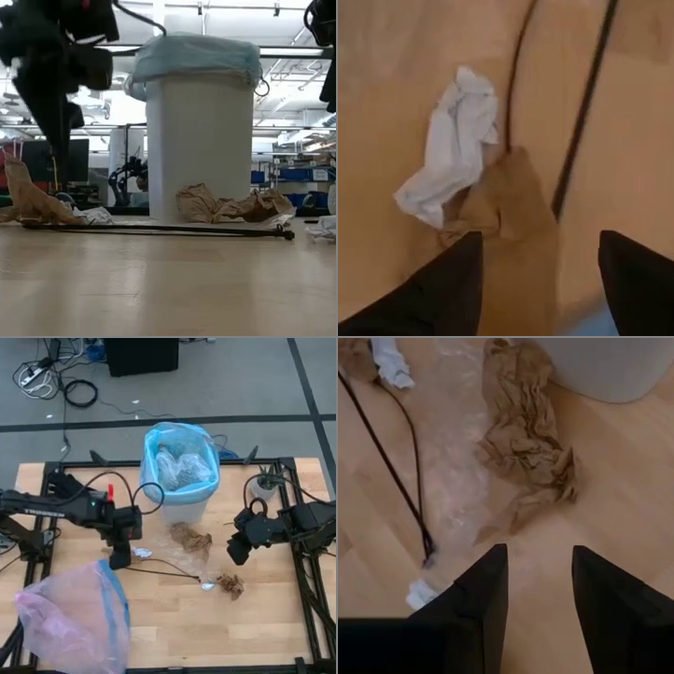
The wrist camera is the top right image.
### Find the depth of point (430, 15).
180 mm

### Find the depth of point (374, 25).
175 mm

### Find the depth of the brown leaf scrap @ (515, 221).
182 mm

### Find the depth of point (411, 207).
171 mm

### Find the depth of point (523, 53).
189 mm

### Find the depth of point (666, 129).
204 mm

